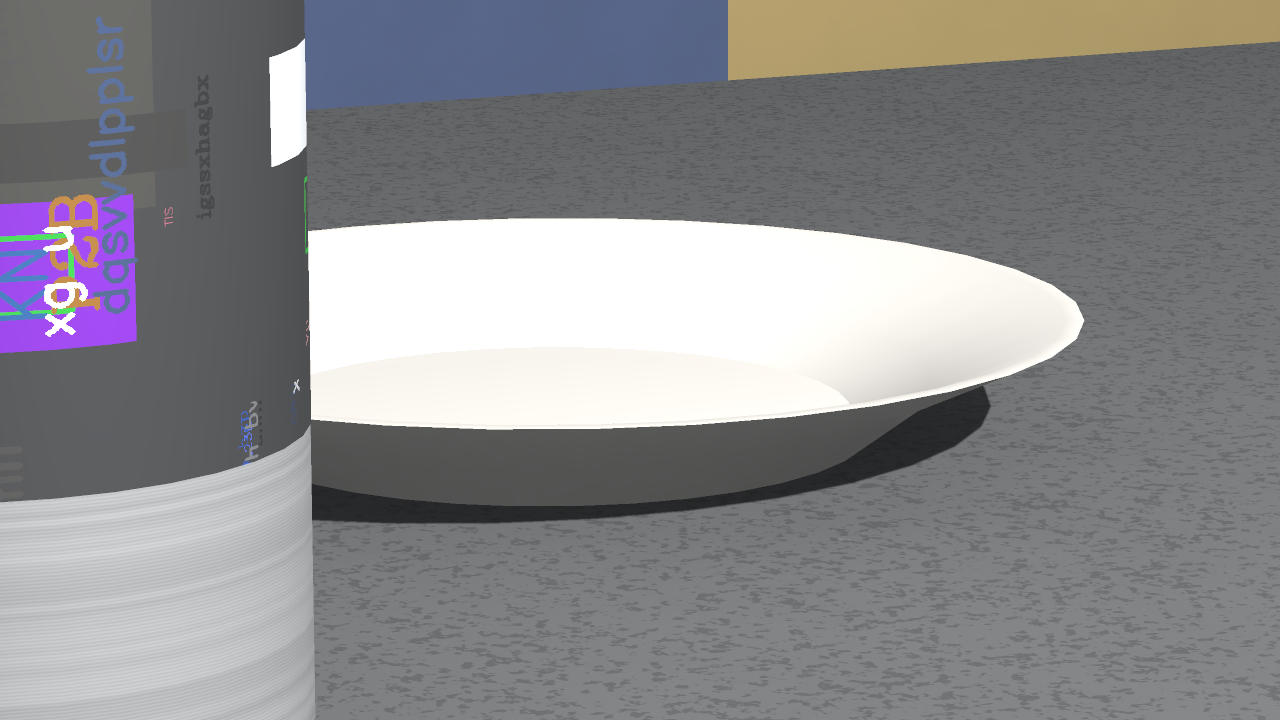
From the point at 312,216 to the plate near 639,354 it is 176 mm.
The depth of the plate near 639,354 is 835 mm.
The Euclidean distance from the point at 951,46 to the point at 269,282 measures 3376 mm.
